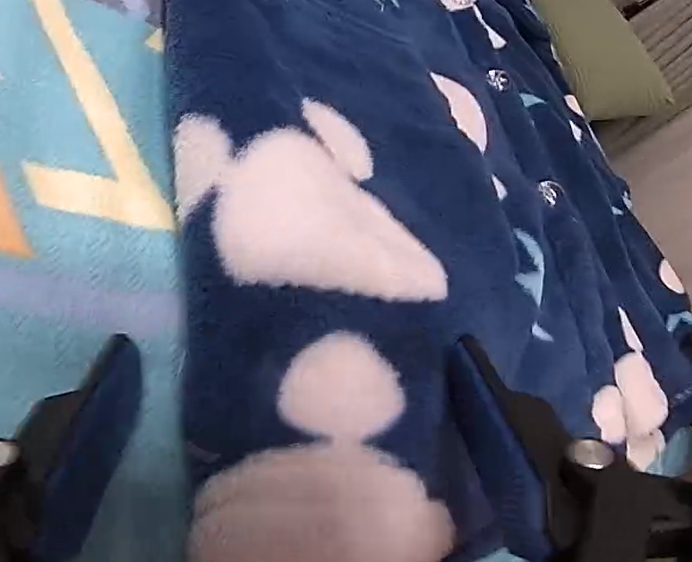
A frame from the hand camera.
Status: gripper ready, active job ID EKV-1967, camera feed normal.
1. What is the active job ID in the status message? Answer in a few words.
EKV-1967
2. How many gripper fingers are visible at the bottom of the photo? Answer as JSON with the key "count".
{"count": 2}
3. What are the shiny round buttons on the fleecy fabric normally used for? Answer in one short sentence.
They are used to fasten a garment closed.
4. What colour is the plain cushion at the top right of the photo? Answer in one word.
Green
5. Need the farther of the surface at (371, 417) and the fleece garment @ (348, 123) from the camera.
fleece garment @ (348, 123)
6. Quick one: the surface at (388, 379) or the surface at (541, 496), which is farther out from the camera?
surface at (388, 379)
